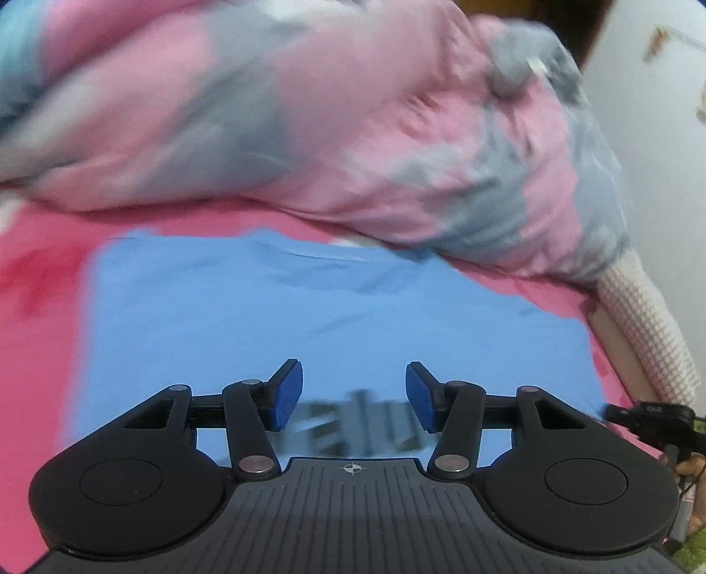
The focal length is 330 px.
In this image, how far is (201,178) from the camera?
0.303 metres

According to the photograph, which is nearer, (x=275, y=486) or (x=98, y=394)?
(x=275, y=486)

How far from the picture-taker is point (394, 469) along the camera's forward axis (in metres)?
0.064

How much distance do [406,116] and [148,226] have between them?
1.182ft

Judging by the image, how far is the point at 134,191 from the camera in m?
0.270

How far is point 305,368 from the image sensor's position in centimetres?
25.7

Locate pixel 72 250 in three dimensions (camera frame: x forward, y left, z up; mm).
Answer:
(251, 295, 45)

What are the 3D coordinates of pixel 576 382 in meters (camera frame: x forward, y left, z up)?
(0.364, -0.298, -0.119)

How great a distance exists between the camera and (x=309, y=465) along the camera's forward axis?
0.216ft

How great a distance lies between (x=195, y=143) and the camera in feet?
0.887

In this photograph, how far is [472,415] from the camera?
0.085 m

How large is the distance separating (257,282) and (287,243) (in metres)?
0.072

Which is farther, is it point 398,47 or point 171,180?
point 398,47

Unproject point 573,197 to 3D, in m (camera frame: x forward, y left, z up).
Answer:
(0.466, -0.377, 0.165)

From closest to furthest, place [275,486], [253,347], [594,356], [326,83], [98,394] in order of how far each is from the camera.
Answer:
[275,486], [98,394], [253,347], [326,83], [594,356]

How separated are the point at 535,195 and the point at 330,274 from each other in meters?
0.310

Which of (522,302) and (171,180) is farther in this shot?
(522,302)

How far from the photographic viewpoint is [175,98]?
250 mm

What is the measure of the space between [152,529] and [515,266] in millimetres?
536

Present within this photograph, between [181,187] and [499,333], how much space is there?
15.58 inches

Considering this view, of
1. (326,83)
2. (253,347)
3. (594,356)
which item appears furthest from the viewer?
(594,356)

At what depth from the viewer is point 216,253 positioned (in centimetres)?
30.8

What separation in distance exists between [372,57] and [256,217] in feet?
0.803
